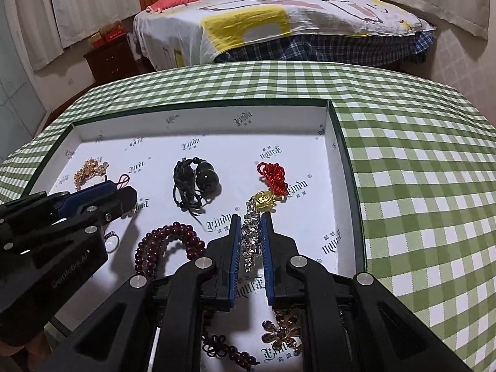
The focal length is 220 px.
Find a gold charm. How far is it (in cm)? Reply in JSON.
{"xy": [265, 200], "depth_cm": 14.5}
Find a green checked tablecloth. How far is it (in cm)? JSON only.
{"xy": [423, 178], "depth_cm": 14.4}
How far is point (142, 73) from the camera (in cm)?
181.4
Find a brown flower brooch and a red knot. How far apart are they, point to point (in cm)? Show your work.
Brown flower brooch: at (284, 332), depth ≈ 8.9 cm
Red knot: at (274, 178), depth ≈ 14.9 cm
Difference across the image ≈ 8.1 cm
Depth difference = 14.9 − 8.9 = 6.0 cm
Straight-line distance = √(difference across the image² + depth difference²) = √(8.1² + 6.0²) = 10.1 cm
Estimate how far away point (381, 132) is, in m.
0.187
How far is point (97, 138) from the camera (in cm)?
23.4
